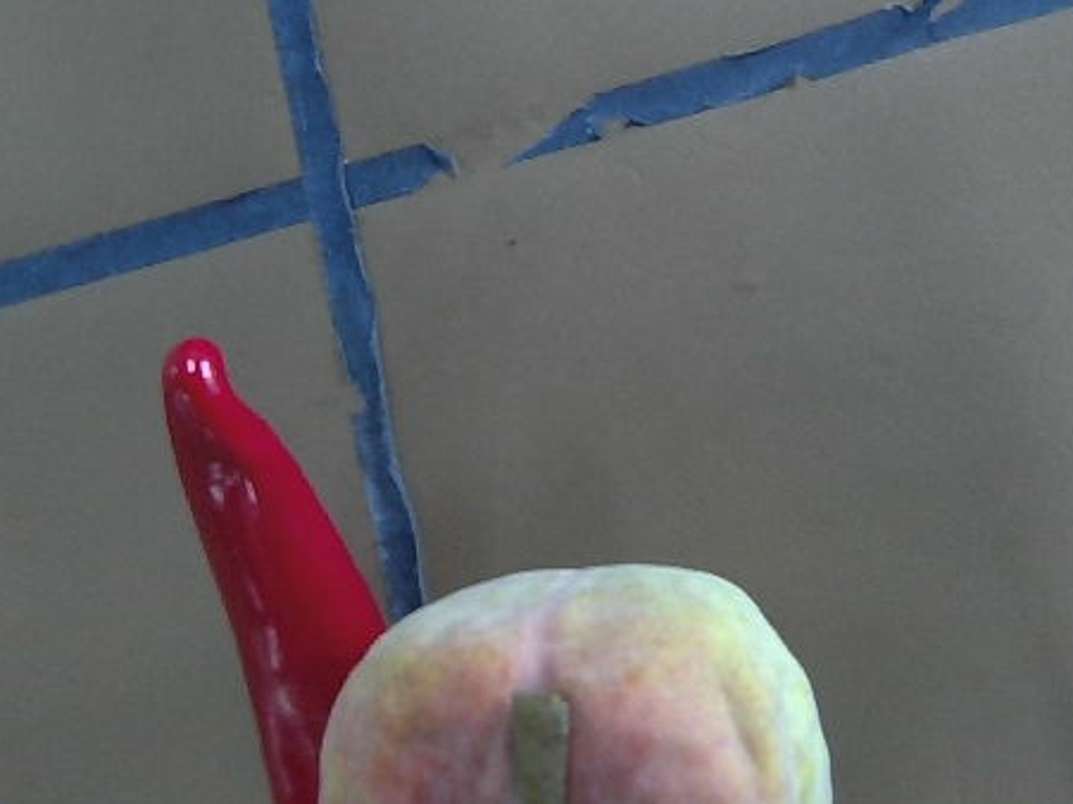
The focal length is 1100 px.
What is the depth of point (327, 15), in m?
0.242
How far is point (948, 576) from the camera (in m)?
0.205
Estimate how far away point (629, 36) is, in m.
0.230
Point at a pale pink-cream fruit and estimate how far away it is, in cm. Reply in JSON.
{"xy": [700, 757], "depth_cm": 14.4}
